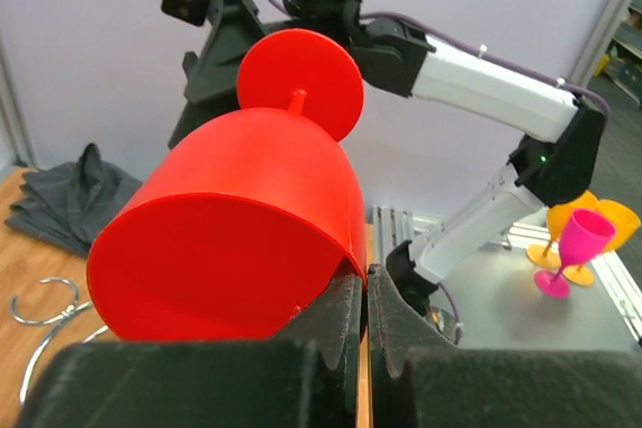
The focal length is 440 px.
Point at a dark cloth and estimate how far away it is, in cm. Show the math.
Position in the image: (72, 201)
Endpoints: (37, 238), (101, 156)
Size in pixels = √((101 − 37)² + (238 − 156)²) = 104 px
True size ≈ 16.8 cm
Distance = focal length × true size ÷ size in pixels = 440 × 16.8 ÷ 104 = 71.1 cm
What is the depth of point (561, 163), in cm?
49.3
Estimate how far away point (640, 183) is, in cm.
339.9
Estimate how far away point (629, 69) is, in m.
5.222
